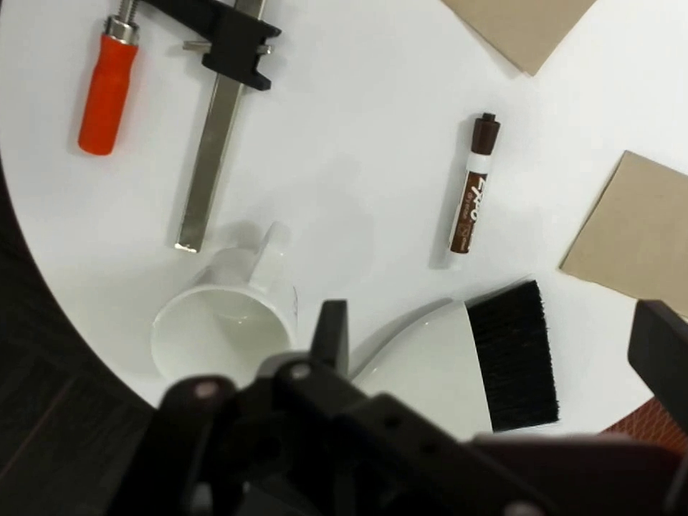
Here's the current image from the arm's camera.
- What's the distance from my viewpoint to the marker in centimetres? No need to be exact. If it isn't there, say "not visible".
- About 38 centimetres.
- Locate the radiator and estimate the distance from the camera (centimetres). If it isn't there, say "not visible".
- not visible
